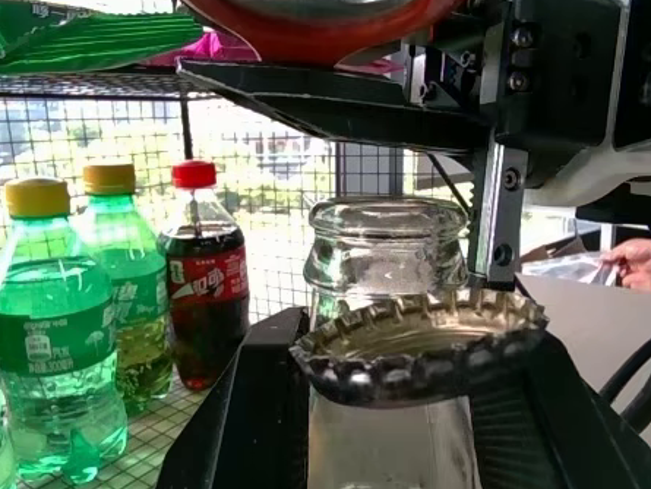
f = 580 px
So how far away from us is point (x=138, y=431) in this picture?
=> about 0.349m
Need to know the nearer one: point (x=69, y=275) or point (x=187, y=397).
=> point (x=69, y=275)
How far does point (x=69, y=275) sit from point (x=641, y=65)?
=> about 0.259m
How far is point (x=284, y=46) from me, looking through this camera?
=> about 0.122m
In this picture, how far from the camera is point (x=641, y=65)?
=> about 0.127m
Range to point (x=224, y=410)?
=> about 0.067m
